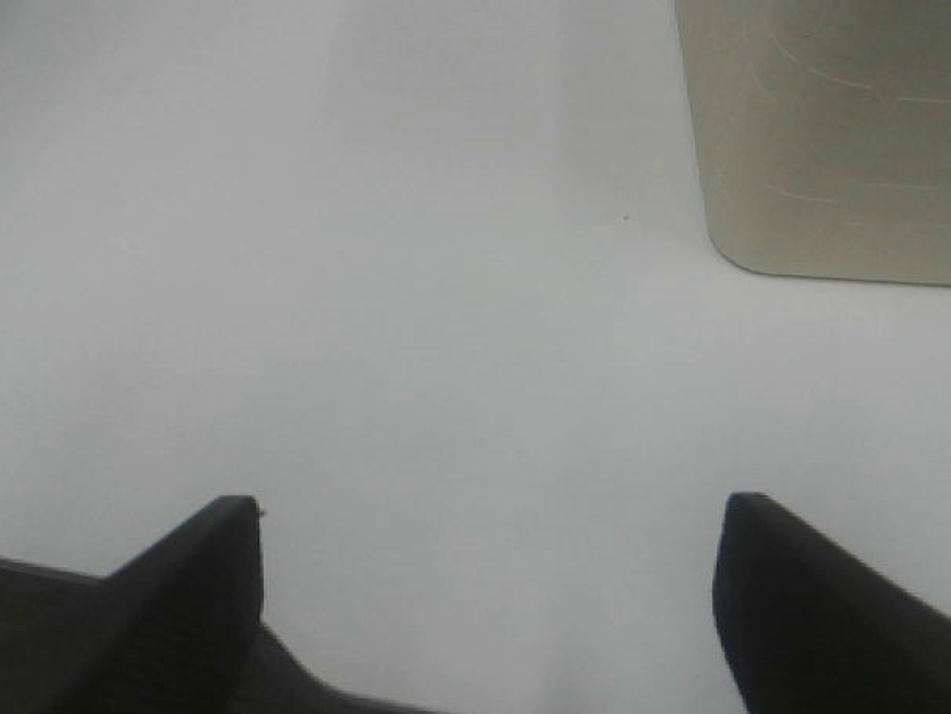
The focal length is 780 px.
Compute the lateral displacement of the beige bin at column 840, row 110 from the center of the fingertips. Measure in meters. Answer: Around 0.14 m right.
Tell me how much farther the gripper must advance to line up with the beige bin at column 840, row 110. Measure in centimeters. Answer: That'd be 22 cm.
